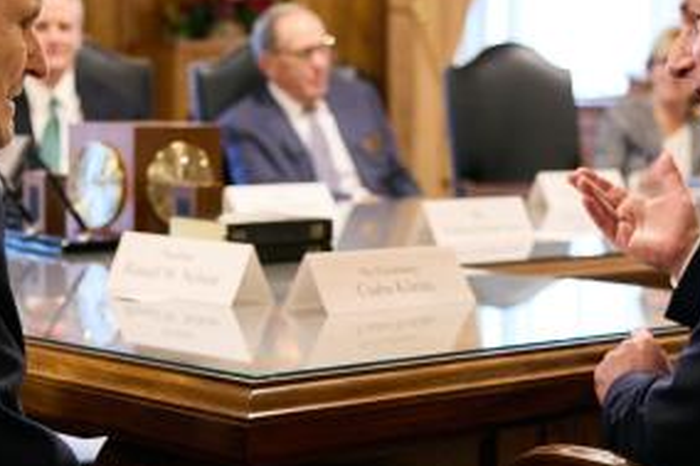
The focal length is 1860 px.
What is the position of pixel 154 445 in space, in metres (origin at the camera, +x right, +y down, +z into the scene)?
(-0.23, 0.24, 2.14)

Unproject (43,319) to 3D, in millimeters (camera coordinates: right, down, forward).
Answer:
(-415, 117, 2524)

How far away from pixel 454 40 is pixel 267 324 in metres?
5.29

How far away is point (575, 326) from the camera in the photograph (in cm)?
251

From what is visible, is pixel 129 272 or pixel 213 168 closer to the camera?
pixel 129 272

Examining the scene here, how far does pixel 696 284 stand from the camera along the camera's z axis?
239 cm

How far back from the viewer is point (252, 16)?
6.97 m

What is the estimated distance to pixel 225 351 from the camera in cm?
222

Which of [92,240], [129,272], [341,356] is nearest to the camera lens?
[341,356]

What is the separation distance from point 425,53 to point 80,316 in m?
5.17

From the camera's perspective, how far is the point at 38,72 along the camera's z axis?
212 centimetres

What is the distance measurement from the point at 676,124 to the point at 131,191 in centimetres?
247

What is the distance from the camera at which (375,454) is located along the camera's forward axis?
7.97ft

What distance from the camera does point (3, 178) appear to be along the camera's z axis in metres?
3.78

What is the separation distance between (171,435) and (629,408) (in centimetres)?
49

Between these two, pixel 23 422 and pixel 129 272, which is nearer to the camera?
pixel 23 422

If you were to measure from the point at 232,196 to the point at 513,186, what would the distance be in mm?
1944

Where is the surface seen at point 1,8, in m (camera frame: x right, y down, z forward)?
(-0.36, -0.23, 1.93)

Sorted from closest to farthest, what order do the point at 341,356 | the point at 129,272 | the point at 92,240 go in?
the point at 341,356 < the point at 129,272 < the point at 92,240

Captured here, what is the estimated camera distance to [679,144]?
550 cm

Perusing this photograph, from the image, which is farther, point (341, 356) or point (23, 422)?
point (341, 356)

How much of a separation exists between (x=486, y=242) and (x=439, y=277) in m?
1.12

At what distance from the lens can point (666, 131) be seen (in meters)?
5.62
